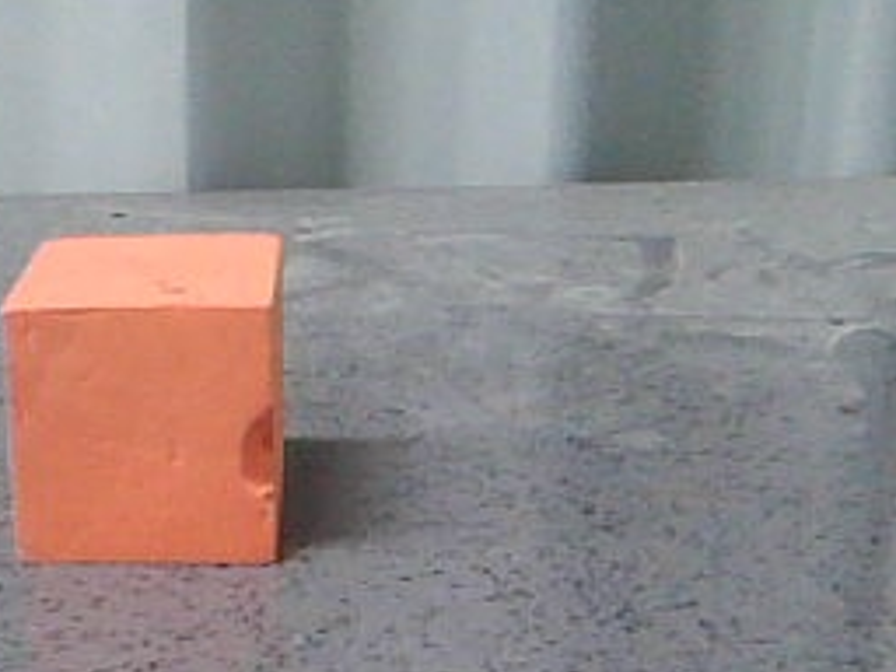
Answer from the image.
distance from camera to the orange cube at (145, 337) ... 37.3 cm
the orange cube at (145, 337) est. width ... 6.0 cm
